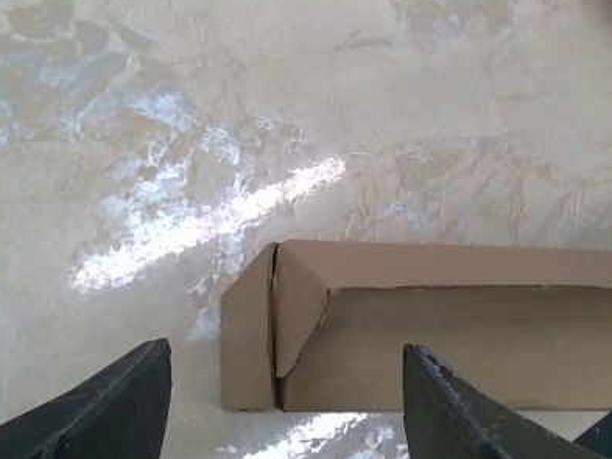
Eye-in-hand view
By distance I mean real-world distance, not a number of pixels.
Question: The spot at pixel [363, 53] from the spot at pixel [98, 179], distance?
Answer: around 14.7 cm

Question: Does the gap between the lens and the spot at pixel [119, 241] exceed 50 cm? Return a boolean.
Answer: false

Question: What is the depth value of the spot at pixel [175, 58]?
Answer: around 28.8 cm

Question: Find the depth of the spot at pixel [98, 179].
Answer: around 26.7 cm

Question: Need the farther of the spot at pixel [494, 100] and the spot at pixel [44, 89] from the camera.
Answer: the spot at pixel [494, 100]

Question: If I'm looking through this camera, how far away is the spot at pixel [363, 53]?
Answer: around 31.7 cm

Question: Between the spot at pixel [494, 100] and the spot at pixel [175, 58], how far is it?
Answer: around 17.1 cm

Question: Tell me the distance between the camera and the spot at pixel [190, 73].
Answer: around 28.9 cm

